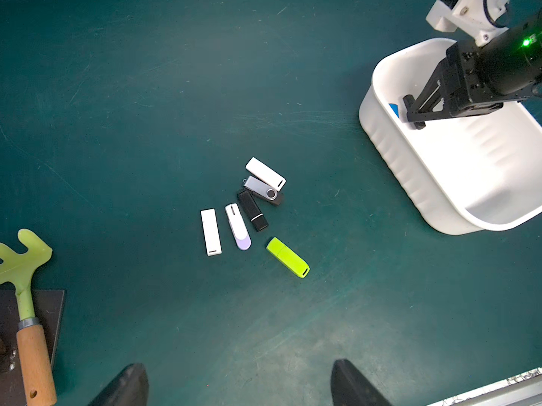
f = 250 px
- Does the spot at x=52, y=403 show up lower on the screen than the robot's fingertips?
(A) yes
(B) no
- A
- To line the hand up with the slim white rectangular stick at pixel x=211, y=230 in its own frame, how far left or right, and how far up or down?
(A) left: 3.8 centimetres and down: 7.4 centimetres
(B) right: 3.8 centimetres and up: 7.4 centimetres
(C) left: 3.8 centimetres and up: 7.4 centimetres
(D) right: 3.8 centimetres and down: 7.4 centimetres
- A
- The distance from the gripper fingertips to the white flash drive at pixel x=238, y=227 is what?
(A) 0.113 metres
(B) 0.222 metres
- B
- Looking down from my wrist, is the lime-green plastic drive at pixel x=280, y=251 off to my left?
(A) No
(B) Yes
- A
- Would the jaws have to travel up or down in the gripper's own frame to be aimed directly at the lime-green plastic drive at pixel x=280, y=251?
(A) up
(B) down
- B
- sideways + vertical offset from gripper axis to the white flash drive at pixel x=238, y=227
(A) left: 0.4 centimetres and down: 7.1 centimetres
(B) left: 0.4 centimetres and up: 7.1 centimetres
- A
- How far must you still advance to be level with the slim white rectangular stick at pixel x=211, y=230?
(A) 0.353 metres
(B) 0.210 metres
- B
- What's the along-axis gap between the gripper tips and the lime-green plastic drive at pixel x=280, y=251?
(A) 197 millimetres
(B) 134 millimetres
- A
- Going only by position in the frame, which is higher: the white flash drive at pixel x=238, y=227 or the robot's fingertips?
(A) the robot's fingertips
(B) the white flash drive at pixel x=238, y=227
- B
